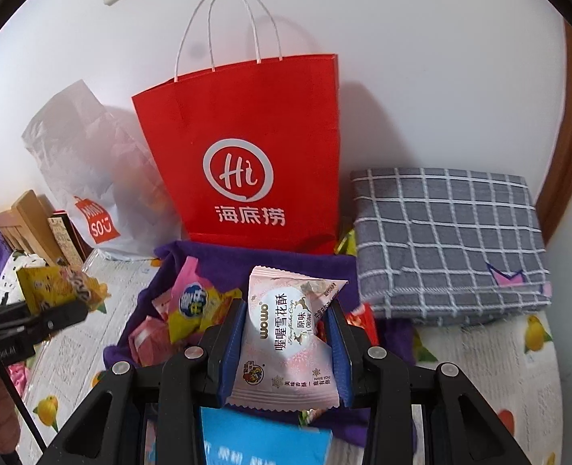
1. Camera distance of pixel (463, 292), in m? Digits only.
0.239
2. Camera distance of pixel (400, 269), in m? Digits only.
0.268
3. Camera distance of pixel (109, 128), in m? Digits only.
0.266
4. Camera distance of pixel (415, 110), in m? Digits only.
0.288
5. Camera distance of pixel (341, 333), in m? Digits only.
0.089
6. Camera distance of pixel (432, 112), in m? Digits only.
0.282
